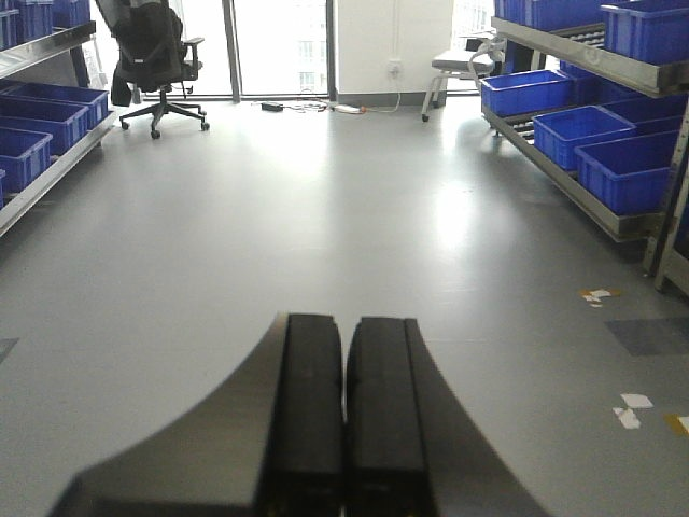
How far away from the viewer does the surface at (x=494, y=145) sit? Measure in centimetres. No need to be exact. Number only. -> 337
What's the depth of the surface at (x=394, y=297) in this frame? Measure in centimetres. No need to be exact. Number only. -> 186
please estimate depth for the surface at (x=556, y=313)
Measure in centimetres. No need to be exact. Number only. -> 176
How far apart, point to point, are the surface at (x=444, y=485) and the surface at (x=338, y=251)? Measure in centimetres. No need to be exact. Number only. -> 211
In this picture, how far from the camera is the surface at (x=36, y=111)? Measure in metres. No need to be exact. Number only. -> 2.97
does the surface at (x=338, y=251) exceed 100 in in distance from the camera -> no
